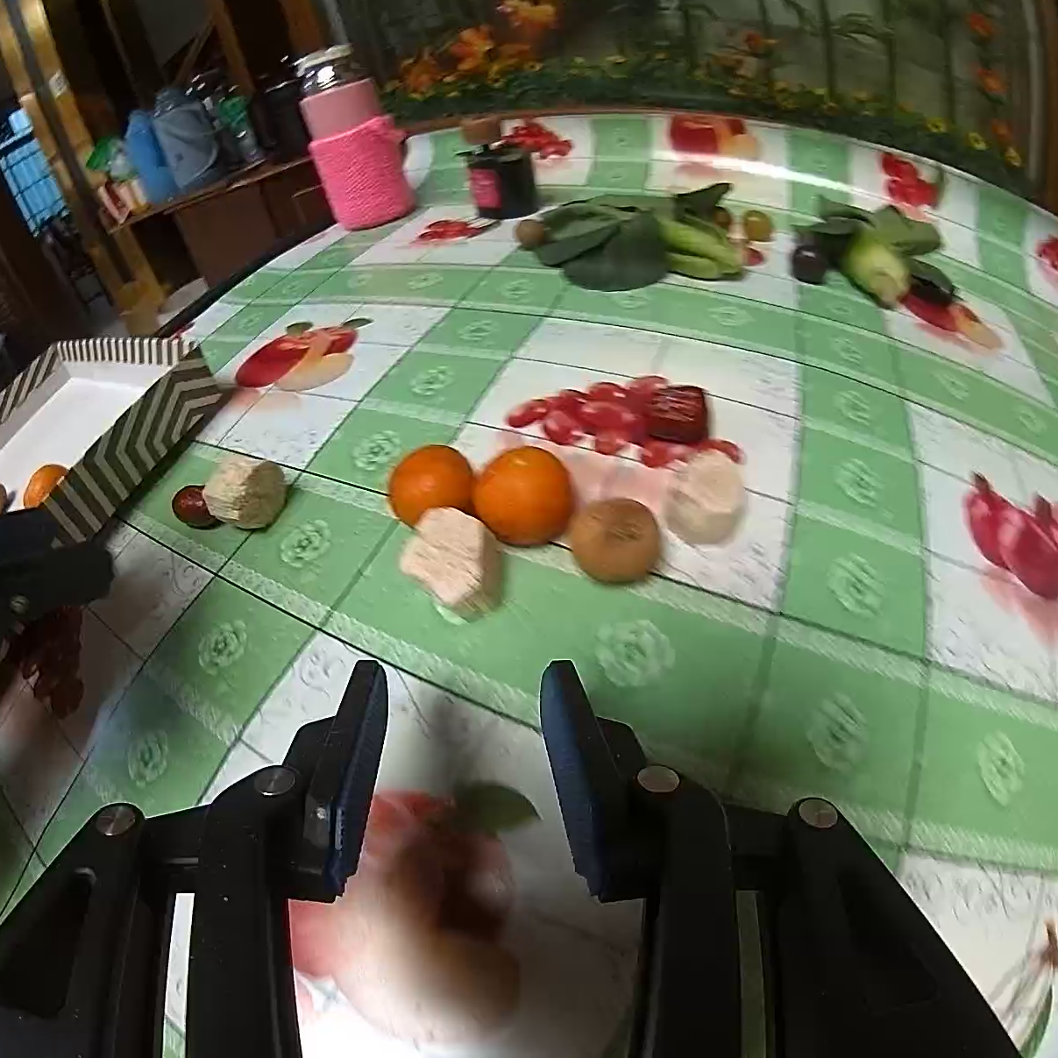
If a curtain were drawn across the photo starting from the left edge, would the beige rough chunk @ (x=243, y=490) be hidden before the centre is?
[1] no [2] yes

2

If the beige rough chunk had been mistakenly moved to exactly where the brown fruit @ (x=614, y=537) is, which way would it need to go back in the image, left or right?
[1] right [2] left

2

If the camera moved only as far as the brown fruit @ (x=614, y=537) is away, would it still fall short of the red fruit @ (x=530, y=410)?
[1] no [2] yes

2

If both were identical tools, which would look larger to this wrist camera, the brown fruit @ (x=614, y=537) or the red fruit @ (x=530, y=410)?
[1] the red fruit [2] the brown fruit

2

